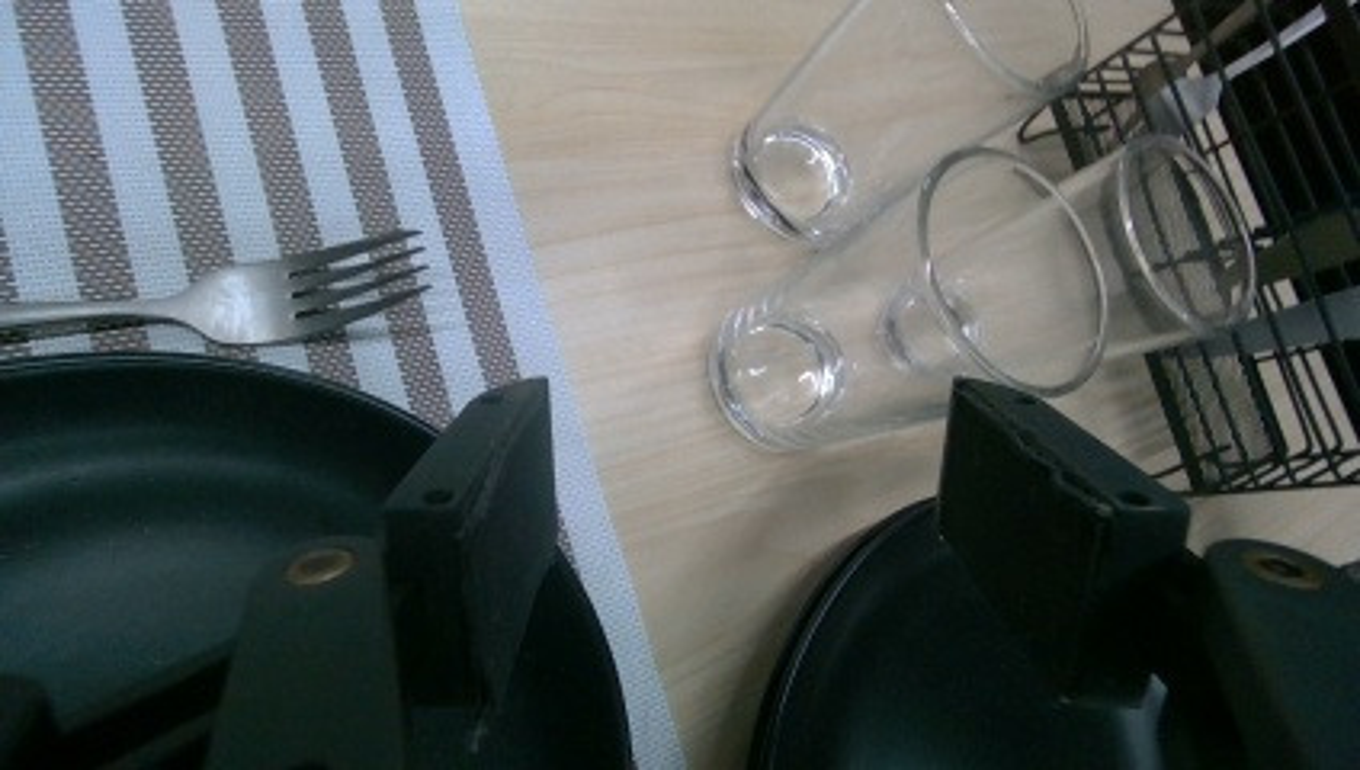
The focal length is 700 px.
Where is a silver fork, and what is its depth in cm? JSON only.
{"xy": [261, 303], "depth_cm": 18.9}
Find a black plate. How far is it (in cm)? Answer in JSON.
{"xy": [187, 460], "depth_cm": 16.3}
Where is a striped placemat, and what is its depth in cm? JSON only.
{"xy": [232, 133], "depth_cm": 19.7}
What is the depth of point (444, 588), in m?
0.069
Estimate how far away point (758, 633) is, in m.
0.231
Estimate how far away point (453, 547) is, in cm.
6.8
